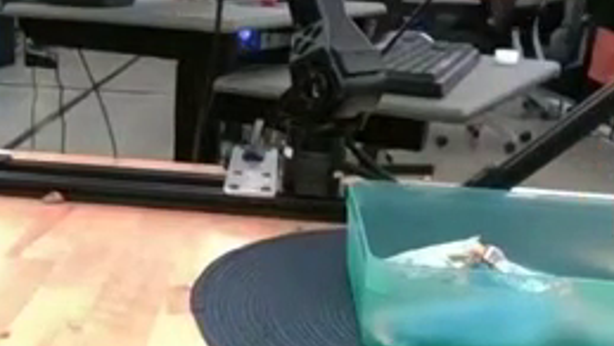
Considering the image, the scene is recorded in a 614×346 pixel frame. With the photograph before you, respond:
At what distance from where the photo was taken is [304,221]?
72.0 centimetres

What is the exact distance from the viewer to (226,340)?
0.481m

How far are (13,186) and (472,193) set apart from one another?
0.418m

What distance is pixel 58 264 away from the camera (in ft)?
1.872

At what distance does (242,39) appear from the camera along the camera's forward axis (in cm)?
108.4

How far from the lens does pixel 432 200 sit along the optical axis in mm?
634

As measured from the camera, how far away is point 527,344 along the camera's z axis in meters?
0.486

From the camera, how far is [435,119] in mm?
967

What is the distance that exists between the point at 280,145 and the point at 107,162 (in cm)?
18.8

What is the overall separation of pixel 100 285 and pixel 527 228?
330 mm

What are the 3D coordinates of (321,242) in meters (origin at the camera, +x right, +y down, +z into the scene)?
(0.009, 0.060, 0.665)

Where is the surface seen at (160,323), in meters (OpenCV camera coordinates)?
(-0.097, 0.099, 0.495)

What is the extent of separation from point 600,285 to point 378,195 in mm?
197

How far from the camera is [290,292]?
0.561 m

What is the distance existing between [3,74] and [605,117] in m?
4.448

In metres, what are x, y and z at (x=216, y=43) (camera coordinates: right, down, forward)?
(-0.123, -0.170, 1.046)

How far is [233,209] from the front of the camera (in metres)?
0.724

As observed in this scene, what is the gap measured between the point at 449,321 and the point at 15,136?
10.473ft
